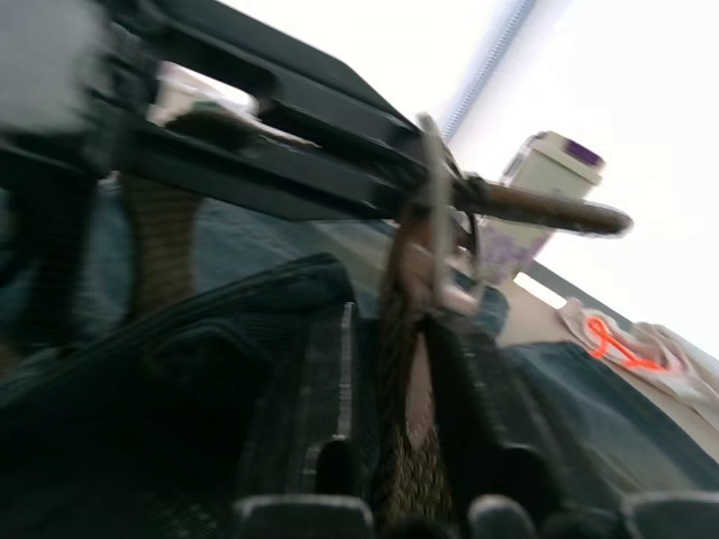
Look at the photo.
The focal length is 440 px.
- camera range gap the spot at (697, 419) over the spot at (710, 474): 5.3 inches
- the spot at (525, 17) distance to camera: 29.2 inches
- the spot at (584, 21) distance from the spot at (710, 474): 26.8 inches
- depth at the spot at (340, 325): 3.4 inches
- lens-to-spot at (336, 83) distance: 3.5 inches
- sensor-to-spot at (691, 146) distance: 26.9 inches
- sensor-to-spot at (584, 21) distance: 28.0 inches
